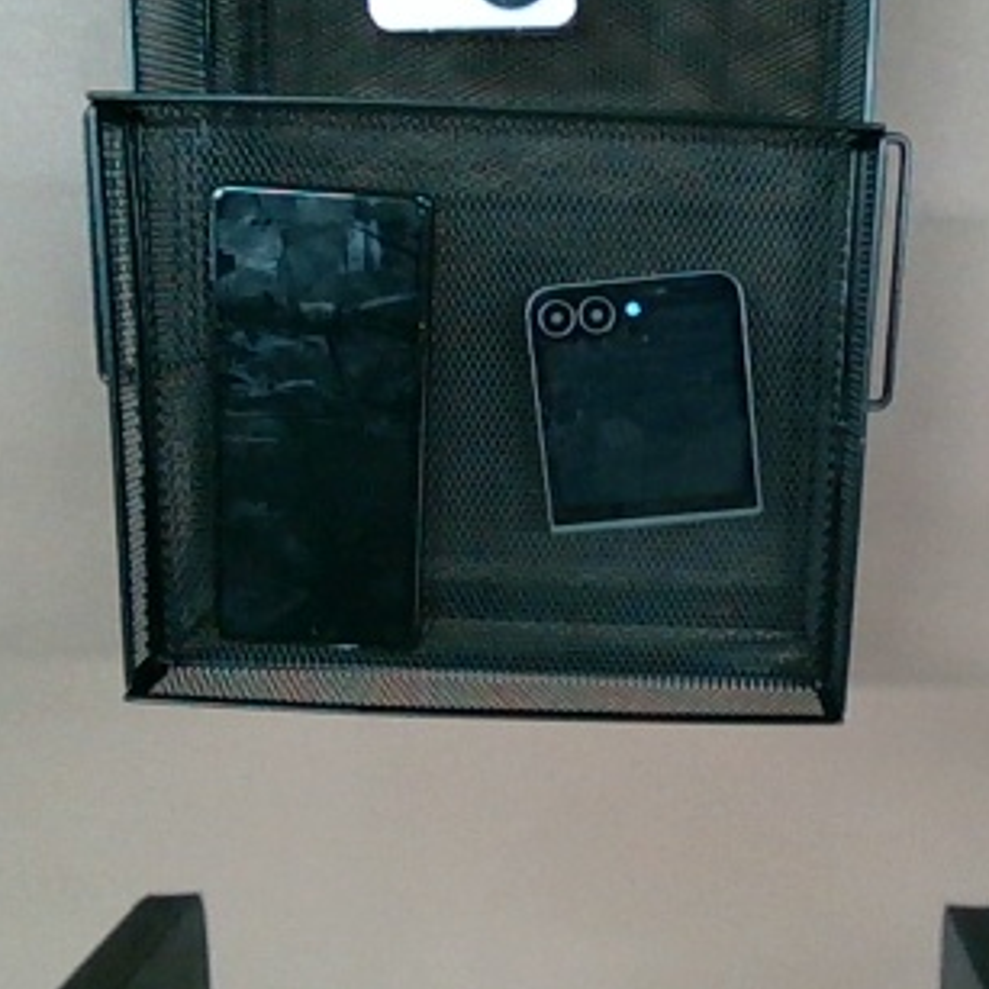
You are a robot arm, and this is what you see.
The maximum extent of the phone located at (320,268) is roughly 155 millimeters.
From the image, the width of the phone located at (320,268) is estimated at 70 millimeters.
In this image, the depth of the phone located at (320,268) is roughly 412 millimeters.
